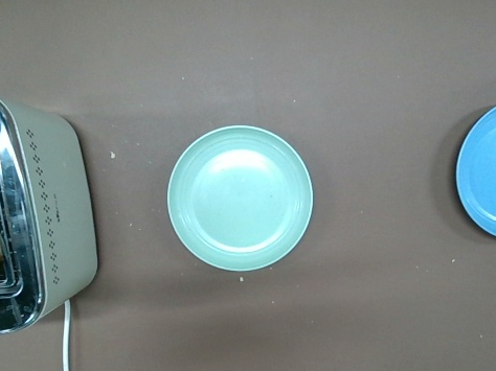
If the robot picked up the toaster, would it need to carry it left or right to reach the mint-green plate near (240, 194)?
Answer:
right
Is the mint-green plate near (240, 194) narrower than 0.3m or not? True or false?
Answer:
true
